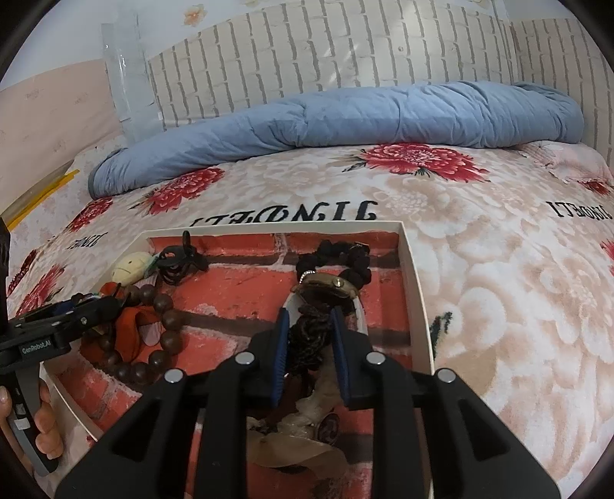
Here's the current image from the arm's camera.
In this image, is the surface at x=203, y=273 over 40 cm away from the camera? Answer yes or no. no
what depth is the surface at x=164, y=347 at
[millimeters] The depth is 147 mm.
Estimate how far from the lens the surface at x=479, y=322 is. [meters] I'd estimate 0.138 m.
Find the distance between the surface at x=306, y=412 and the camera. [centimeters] Close to 8.4 cm.
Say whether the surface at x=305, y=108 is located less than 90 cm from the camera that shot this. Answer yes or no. yes
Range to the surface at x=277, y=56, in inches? 29.0 in or so.
